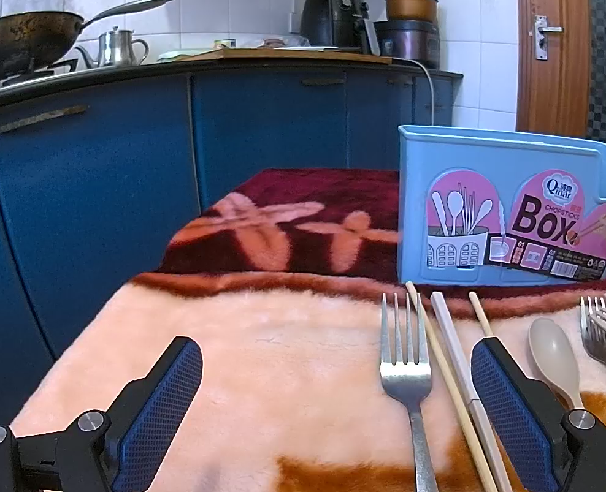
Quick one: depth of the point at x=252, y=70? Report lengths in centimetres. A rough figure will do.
73 cm
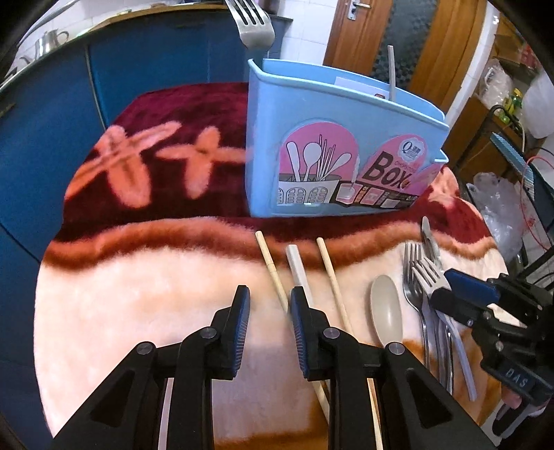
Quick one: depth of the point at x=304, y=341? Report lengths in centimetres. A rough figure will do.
8 cm
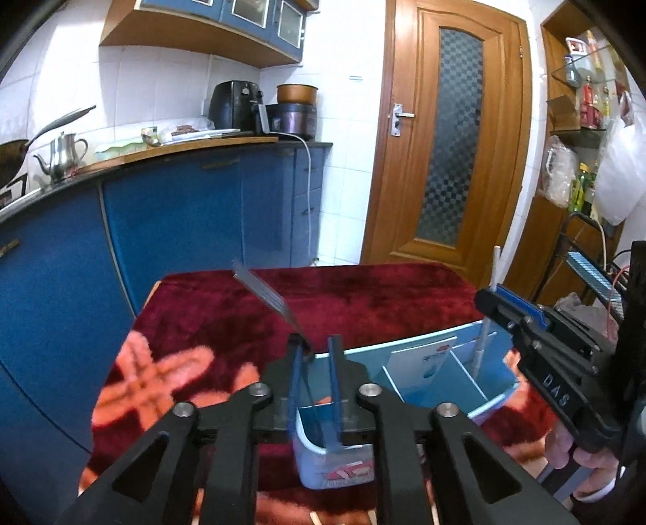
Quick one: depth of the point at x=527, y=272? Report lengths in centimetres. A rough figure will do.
92 cm
